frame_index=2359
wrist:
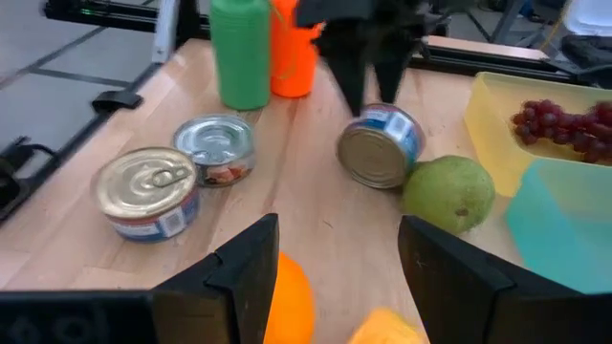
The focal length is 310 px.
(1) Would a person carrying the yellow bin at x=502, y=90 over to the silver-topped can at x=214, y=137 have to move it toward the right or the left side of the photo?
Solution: left
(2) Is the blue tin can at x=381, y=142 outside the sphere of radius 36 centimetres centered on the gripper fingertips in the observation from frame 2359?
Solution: no
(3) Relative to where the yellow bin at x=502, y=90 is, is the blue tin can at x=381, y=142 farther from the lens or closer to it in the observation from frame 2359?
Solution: closer
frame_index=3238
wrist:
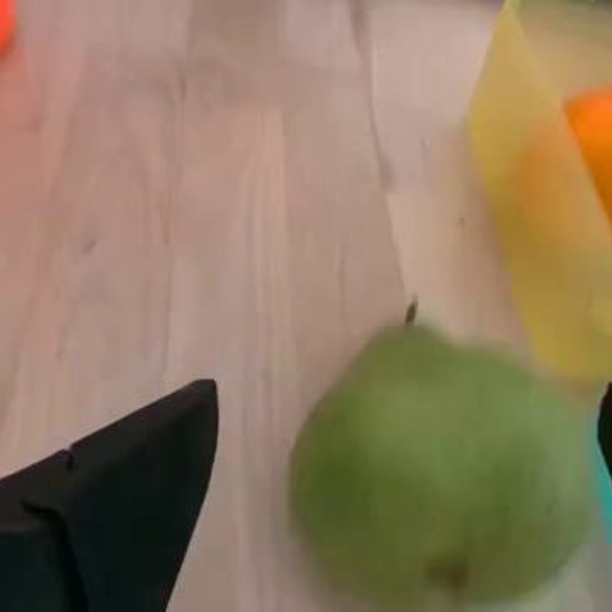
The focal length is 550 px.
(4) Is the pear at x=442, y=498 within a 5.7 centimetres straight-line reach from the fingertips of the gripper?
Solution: yes
